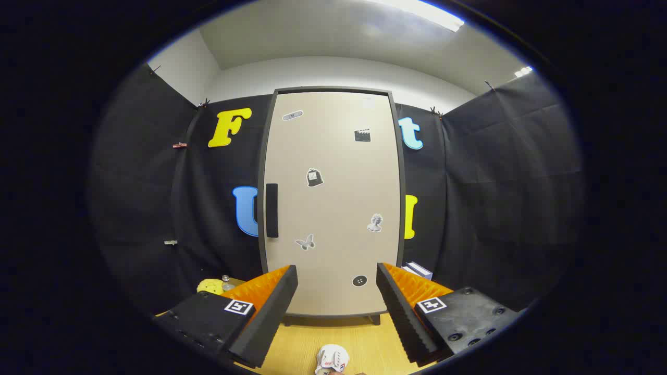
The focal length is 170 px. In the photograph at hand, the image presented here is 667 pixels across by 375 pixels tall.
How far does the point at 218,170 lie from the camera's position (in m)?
0.791

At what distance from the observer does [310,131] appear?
0.431m

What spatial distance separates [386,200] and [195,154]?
110.5 cm

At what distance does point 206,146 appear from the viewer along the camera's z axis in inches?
30.90

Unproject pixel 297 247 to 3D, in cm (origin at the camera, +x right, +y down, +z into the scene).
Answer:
(-10.3, 15.6, 40.6)

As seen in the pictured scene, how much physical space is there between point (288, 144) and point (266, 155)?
0.231ft

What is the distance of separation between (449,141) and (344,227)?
1026mm

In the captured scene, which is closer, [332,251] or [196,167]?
[332,251]

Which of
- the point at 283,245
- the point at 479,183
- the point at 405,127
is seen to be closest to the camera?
the point at 283,245

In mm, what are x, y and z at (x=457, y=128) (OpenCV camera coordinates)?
(793, -500, 845)

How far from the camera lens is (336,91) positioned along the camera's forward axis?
44.8 centimetres

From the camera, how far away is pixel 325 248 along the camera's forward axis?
16.19 inches

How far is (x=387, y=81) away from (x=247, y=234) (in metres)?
1.535

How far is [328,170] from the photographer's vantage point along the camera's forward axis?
16.80 inches

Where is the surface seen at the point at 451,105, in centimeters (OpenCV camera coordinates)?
(101.0, -90.7, 105.5)

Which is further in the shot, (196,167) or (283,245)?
(196,167)

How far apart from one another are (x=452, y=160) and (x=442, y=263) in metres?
0.768

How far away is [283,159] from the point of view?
420 millimetres

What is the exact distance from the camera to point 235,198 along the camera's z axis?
31.53 inches

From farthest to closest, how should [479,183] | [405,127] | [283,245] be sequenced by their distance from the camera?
1. [405,127]
2. [479,183]
3. [283,245]

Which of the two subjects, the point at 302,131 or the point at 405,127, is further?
the point at 405,127

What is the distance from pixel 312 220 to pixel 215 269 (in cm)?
87.5

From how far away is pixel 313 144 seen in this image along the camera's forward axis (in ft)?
1.406
